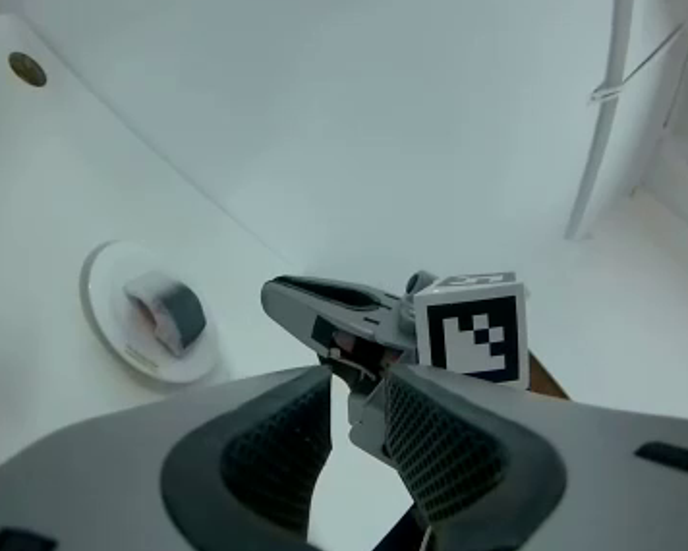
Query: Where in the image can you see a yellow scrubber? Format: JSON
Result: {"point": null}
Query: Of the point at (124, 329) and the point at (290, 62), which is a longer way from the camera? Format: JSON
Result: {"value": "point at (290, 62)"}
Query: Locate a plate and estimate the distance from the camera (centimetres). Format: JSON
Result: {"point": [107, 283], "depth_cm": 23.4}
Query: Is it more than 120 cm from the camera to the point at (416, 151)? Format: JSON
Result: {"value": false}
